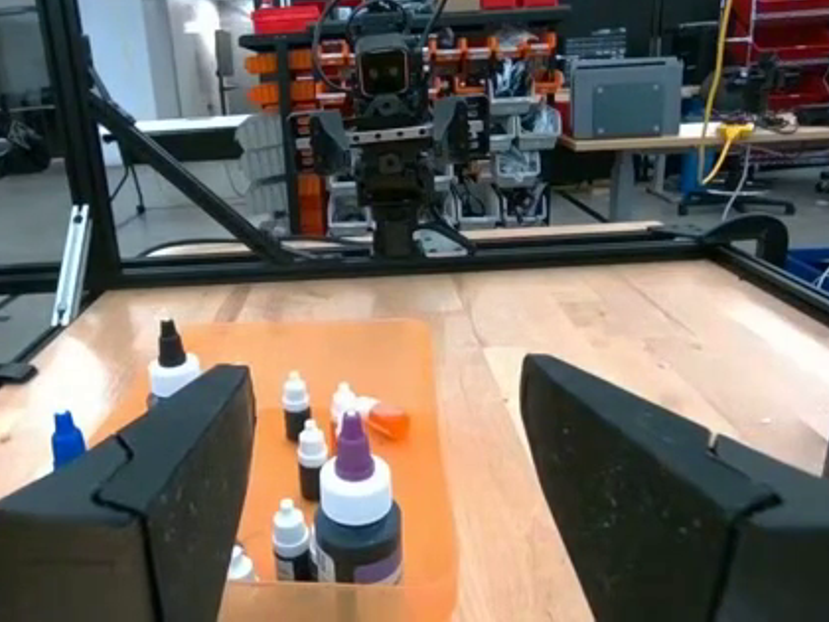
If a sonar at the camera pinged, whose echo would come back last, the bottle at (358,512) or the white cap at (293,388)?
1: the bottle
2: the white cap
2

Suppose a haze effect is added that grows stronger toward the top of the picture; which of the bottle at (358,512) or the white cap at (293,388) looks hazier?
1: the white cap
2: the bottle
1

